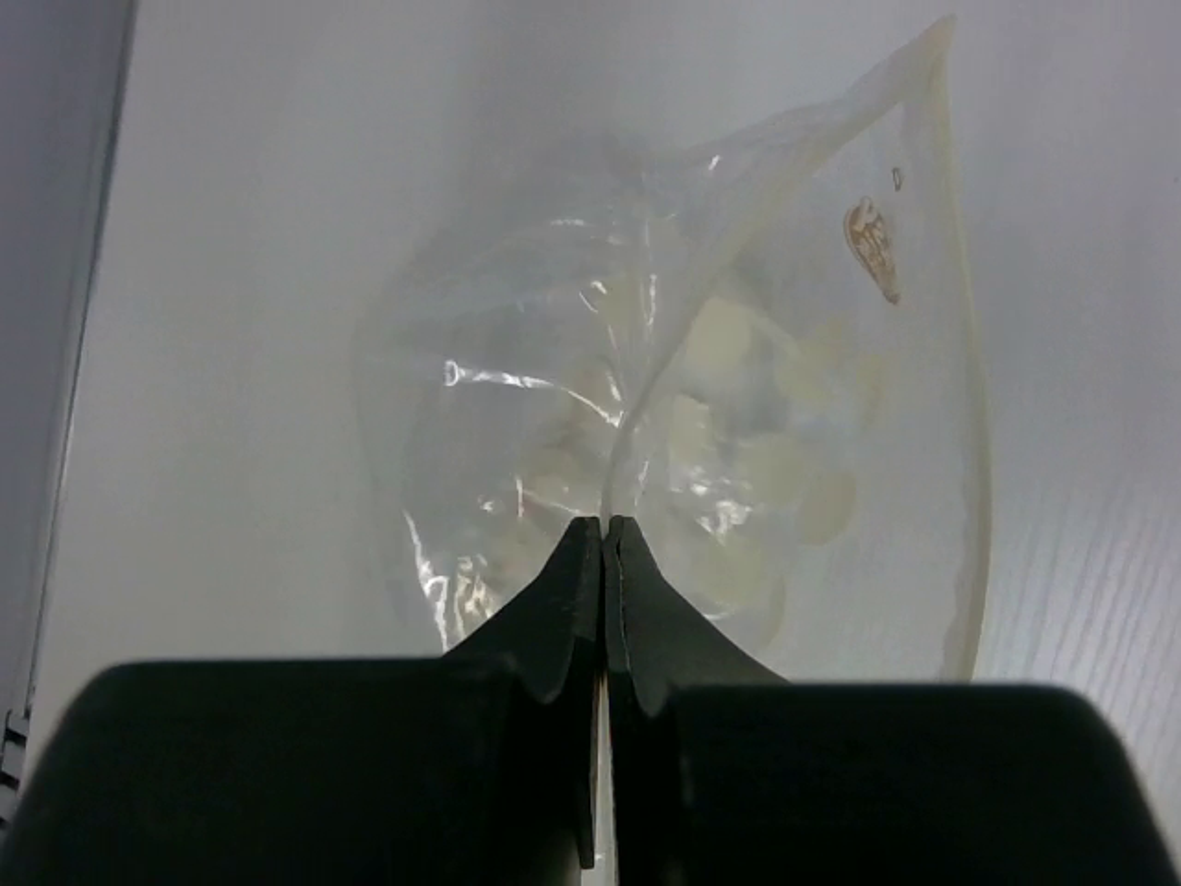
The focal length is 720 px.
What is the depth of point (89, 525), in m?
0.408
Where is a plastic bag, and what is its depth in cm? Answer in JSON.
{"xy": [711, 342], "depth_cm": 29.1}
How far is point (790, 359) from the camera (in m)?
0.283
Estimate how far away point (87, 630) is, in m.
0.411
